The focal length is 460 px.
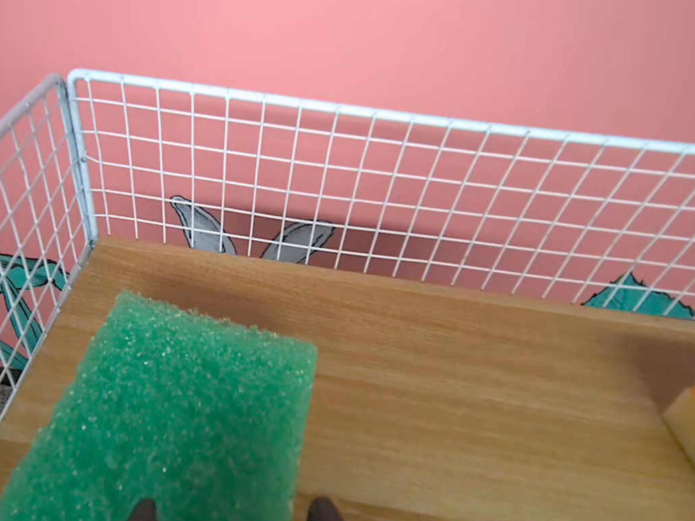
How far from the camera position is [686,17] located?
394 millimetres

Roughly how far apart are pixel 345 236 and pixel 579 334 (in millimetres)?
272

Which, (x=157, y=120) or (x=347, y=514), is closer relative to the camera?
(x=347, y=514)

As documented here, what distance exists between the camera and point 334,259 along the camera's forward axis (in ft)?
1.62

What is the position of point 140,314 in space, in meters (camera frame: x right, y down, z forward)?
(-0.065, 0.016, 0.133)

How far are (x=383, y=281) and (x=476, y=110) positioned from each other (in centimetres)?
25.6

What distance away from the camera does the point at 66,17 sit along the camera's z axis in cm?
32.0

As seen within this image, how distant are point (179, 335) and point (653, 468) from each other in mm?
154

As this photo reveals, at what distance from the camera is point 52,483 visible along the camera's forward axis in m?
0.09

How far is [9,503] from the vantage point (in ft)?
0.29

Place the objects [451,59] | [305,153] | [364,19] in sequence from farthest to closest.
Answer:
[305,153] → [451,59] → [364,19]

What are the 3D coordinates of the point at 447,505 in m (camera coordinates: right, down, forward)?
(0.026, 0.066, 0.143)

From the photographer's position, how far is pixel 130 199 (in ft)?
1.38

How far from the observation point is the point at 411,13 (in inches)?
14.26

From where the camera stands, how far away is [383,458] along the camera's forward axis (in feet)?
0.48

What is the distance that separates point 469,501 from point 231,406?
2.93 inches

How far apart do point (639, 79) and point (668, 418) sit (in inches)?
12.23

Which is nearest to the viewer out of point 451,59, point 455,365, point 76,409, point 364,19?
point 76,409

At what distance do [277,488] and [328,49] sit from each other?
13.01 inches

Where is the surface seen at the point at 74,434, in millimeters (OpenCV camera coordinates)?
(-69, 42, 103)

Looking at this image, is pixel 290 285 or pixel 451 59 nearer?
pixel 290 285

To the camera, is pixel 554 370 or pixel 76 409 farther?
pixel 554 370

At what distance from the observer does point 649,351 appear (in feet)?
0.70
